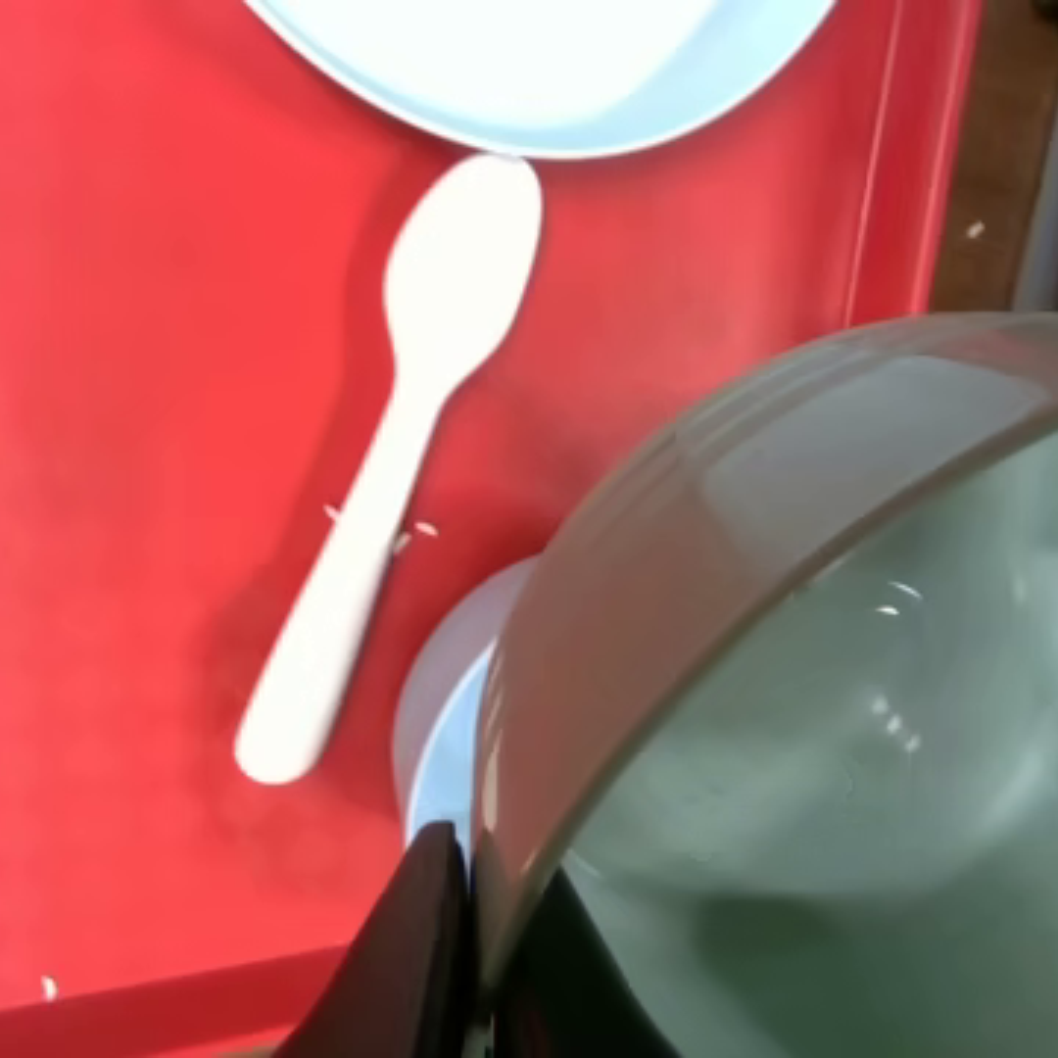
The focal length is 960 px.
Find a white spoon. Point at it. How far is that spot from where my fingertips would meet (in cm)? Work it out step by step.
Where the fingertips would meet: at (479, 869), depth: about 9.5 cm
White spoon: at (459, 265), depth: about 21.7 cm
Forward = object depth - fingertip depth = 21.7 - 9.5 = 12.2 cm
Right of the fingertips: about -0.6 cm
Down from the fingertips: about -9.4 cm
Total distance = sqrt(forward^2 + right^2 + down^2) = sqrt(12.2^2 + (-0.6)^2 + (-9.4)^2) = 15.4 cm
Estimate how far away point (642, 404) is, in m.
0.256
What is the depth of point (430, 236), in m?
0.213
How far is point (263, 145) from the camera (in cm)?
20.4
